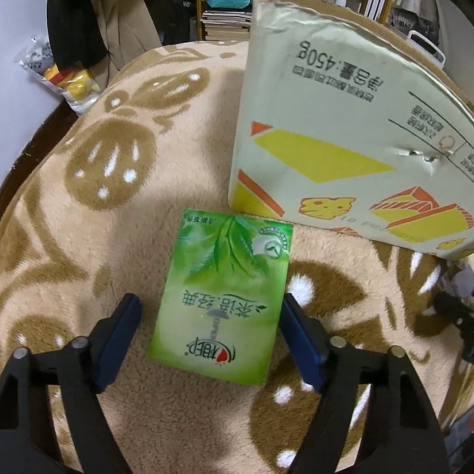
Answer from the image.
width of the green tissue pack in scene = 50 millimetres
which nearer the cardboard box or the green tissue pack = the cardboard box
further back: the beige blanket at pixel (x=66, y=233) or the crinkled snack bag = the crinkled snack bag
